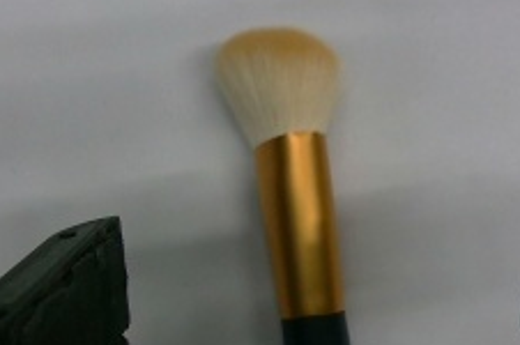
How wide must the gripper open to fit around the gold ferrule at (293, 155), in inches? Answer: The gold ferrule at (293, 155): about 0.7 in.
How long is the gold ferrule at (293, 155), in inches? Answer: around 1.8 in
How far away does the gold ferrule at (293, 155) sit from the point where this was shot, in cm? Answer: Somewhere near 12.7 cm.
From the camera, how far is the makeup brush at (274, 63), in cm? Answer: Its depth is about 12.5 cm.
